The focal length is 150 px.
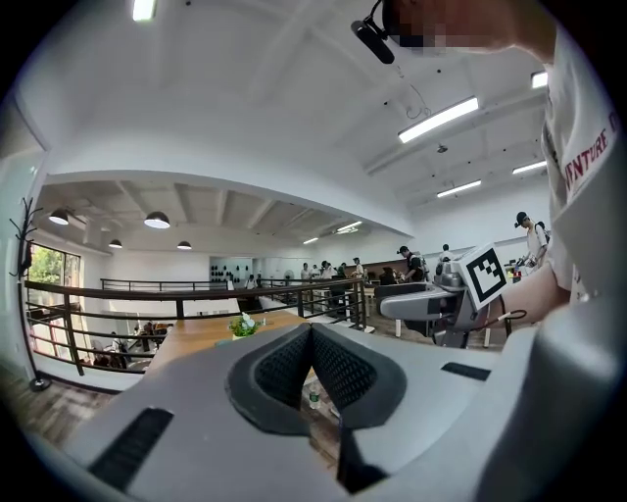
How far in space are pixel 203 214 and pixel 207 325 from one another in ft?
18.159

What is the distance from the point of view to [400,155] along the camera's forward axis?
8.131 feet

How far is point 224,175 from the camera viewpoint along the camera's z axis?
52.87 inches

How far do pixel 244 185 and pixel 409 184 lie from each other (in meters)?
4.385

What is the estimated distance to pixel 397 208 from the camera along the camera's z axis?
3922 millimetres

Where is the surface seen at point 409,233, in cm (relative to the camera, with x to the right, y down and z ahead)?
(311.2, -56.1, 415.5)

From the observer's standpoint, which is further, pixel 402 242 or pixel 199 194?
pixel 402 242

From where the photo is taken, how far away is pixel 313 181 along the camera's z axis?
6.866ft

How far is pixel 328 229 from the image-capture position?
6116 mm

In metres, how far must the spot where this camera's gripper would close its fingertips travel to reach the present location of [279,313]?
1.372

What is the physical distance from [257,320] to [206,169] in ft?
5.142

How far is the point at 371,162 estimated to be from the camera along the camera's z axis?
3.053 m

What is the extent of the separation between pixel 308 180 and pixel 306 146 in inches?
29.81

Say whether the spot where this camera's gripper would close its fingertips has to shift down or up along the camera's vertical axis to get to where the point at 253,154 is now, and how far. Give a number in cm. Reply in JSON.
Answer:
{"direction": "up", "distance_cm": 128.0}

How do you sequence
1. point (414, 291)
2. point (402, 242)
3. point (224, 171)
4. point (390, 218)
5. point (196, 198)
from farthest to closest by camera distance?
point (402, 242) > point (196, 198) > point (390, 218) > point (224, 171) > point (414, 291)

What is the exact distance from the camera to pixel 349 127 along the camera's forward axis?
2232 millimetres

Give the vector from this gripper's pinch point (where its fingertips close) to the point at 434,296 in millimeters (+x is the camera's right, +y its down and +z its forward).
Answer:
(144, 2, 38)

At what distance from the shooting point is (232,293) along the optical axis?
1.290 meters

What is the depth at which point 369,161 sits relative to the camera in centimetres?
304.1

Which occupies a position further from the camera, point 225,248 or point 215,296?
point 225,248

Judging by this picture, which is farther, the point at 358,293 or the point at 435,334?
the point at 358,293

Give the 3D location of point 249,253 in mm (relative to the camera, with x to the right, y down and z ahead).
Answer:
(-2767, 85, 6291)

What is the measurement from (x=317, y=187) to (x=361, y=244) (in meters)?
4.440

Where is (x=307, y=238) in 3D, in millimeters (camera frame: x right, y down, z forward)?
(-189, -550, 6302)

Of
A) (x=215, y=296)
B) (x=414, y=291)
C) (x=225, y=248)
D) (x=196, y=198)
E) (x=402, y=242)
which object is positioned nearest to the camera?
(x=414, y=291)

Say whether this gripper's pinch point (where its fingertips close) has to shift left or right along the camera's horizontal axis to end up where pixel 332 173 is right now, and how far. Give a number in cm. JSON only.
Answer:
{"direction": "right", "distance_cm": 36.8}

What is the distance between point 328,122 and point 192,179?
7.823 feet
